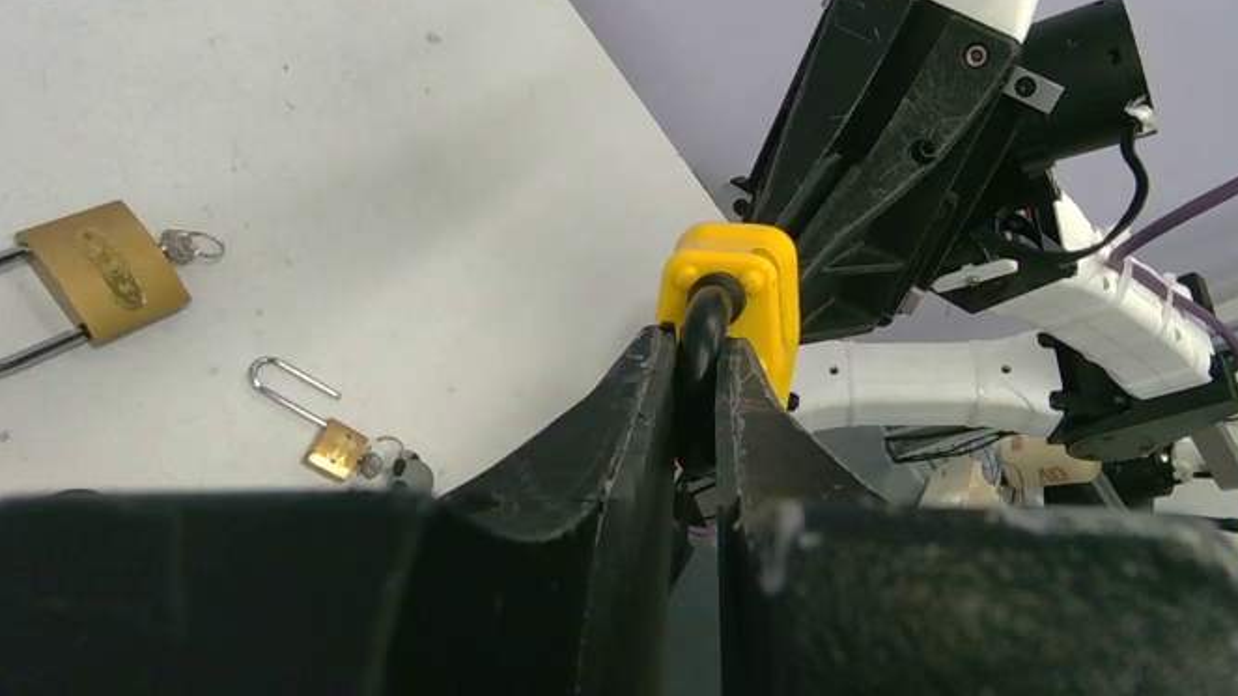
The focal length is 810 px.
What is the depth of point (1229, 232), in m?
0.737
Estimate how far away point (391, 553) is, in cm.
3.3
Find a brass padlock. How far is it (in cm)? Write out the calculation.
Pixel: (99, 262)
Edges: (52, 221), (91, 341)
Span in the image = sqrt((91 - 52)^2 + (341 - 221)^2) = 126 px
True span ≈ 6.7 cm
Depth = focal length * true span / span in the image = 810 * 6.7 / 126 = 43.1 cm
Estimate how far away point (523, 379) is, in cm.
60.2
